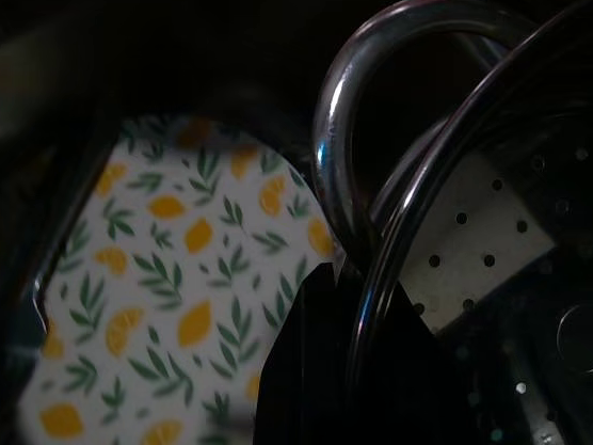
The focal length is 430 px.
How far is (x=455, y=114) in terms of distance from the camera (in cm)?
6.5

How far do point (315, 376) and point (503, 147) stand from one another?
3.91 inches

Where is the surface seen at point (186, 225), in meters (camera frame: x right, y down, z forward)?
(-0.051, 0.001, 0.205)

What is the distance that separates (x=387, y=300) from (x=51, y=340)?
17.1 centimetres

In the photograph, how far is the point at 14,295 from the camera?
0.639 feet

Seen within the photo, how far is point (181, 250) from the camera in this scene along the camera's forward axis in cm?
20.1

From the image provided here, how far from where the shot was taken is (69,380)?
0.183 m

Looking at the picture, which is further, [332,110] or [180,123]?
[180,123]

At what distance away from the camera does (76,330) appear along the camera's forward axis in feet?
0.623

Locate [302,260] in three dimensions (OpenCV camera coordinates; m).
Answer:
(0.003, 0.017, 0.196)

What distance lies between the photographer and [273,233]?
202mm

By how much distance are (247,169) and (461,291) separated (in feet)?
0.392

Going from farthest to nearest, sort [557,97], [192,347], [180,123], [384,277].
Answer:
[180,123]
[192,347]
[557,97]
[384,277]

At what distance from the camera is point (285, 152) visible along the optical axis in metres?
0.216

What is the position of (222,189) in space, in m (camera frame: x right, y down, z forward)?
(-0.035, -0.016, 0.211)

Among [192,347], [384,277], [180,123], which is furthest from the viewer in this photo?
[180,123]

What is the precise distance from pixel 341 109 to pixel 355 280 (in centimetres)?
3.2

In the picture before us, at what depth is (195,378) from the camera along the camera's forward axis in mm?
179

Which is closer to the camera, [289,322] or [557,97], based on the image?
[289,322]

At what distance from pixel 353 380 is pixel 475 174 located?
0.086 m

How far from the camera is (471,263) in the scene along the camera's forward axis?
5.26 inches

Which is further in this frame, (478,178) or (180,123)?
(180,123)

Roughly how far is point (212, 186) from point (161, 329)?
70mm
